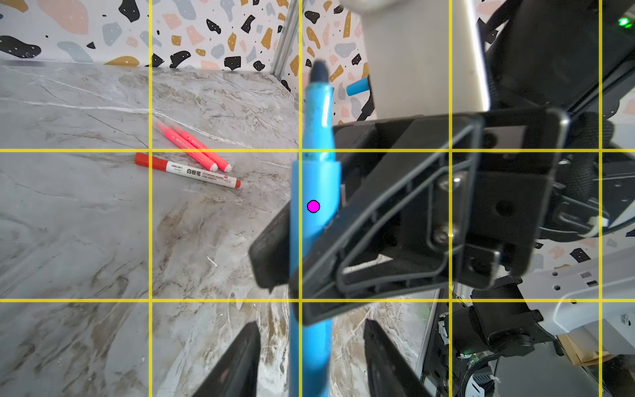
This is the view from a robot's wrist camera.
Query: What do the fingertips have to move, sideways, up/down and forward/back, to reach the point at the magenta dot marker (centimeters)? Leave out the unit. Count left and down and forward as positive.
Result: (+0.0, -5.6, +0.0)
